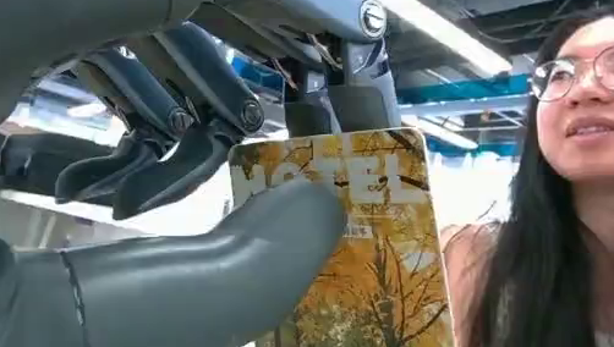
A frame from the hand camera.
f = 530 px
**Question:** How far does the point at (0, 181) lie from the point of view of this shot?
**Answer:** Roughly 41.2 in.

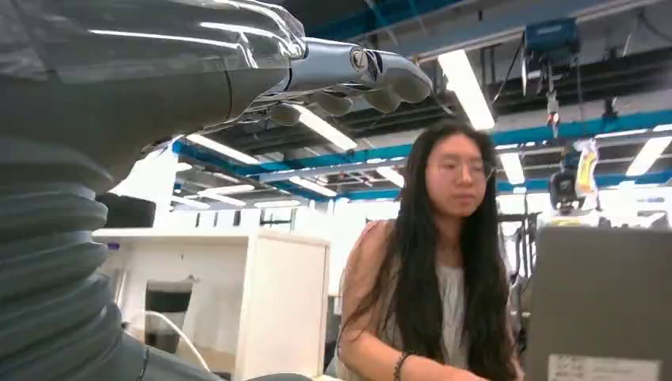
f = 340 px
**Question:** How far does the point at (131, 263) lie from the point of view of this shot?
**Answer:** Roughly 40.8 in.

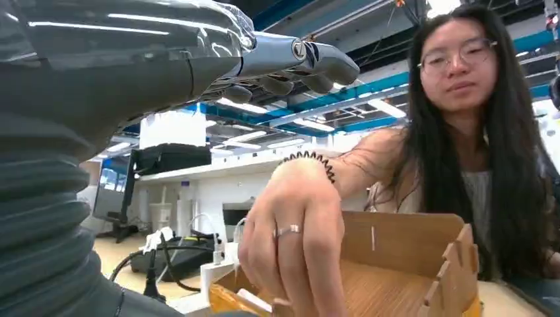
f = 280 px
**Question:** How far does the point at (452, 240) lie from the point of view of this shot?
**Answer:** Roughly 10.4 in.

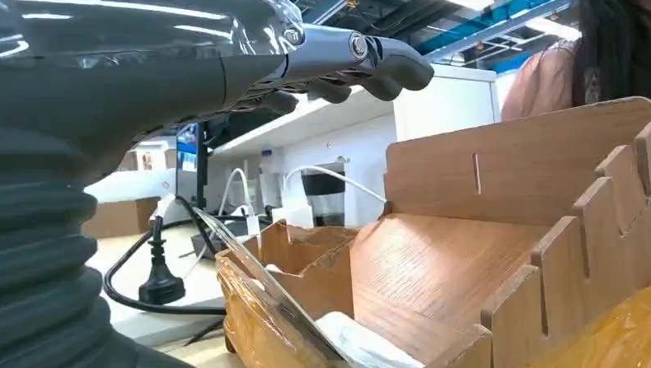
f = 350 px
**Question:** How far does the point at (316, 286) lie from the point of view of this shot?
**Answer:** Roughly 7.3 in.

